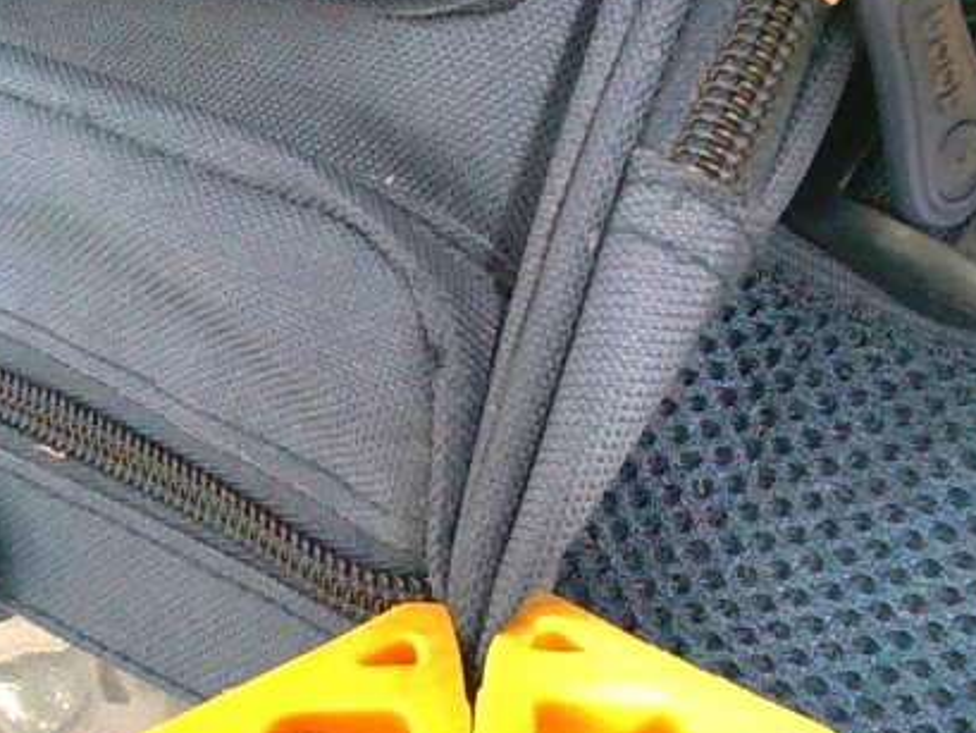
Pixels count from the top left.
> Suppose the image is cut down the middle and the two halves trade places. Would the part of the bag seen at (292, 132) then sit in the right-hand half?
yes
> If this image were split down the middle into two tiles, which tile would hold the part of the bag seen at (292, 132), right or left?
left
